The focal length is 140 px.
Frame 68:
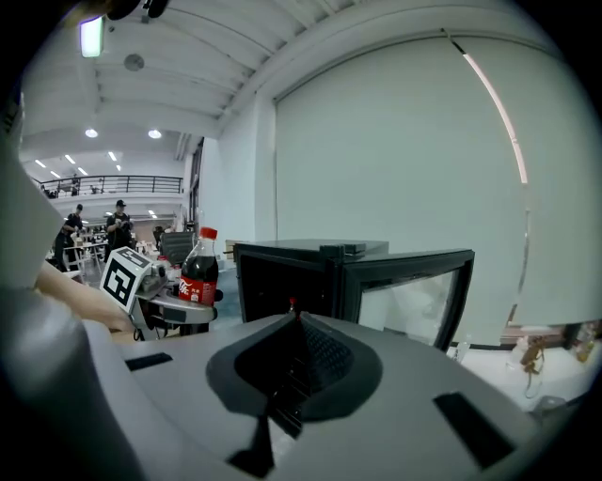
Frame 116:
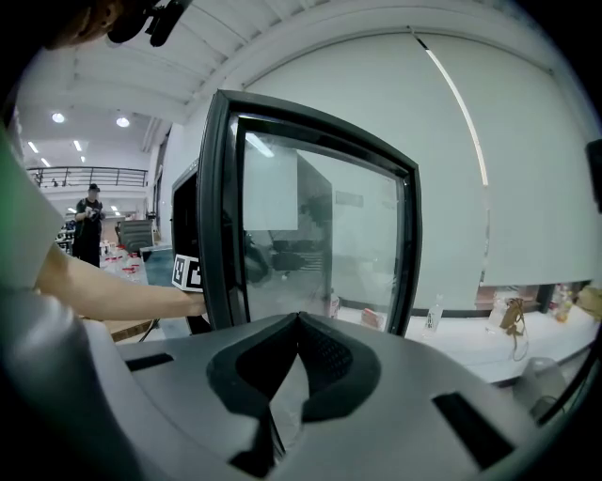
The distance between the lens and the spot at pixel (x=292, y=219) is 0.17 meters.
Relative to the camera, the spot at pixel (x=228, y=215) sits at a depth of 0.13 meters.
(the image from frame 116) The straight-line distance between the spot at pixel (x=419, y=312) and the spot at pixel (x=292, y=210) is 0.89 meters.
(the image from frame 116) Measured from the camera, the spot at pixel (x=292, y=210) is 0.17 meters away.
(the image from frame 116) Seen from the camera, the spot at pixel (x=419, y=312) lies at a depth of 0.59 meters.
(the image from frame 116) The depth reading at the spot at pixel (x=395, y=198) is 0.25 meters.
